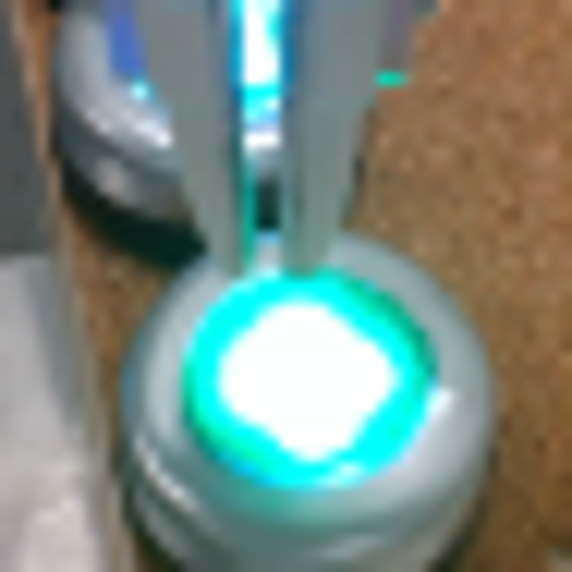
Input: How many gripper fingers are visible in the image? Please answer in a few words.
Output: Two gripper fingers
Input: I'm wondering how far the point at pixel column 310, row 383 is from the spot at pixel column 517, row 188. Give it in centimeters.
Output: About 9.6 cm
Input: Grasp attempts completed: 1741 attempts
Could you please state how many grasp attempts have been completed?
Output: A total of 1741 grasp attempts have been completed.
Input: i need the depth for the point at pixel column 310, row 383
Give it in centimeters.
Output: About 21.9 cm
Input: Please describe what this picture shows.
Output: The picture shows a blurry close view of two grey gripper fingers above a rounded, pale grey object with a brightly glowing white and cyan top, with a similar object behind it and a speckled brown surface beneath.
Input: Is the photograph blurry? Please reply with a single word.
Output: Yes
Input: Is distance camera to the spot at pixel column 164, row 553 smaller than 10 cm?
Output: No
